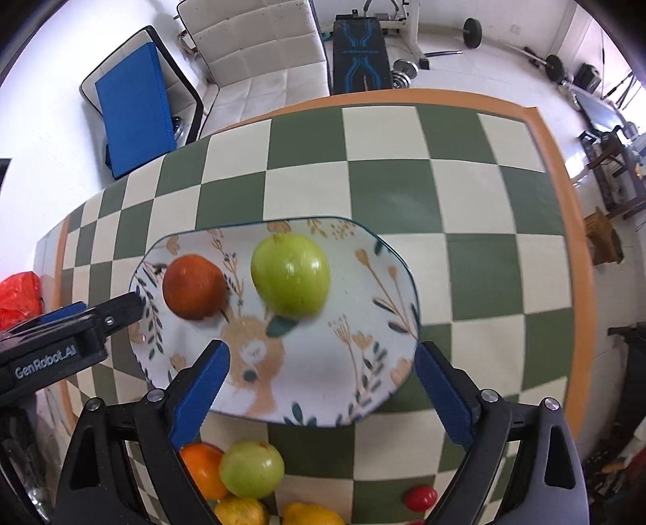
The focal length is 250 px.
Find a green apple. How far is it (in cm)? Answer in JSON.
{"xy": [290, 268], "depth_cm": 15.4}
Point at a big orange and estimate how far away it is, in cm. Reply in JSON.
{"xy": [194, 286], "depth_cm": 16.6}
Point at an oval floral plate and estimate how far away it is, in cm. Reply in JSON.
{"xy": [328, 369], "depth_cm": 18.6}
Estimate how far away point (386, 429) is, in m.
0.179
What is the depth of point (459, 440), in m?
0.062
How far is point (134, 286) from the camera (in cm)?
21.1
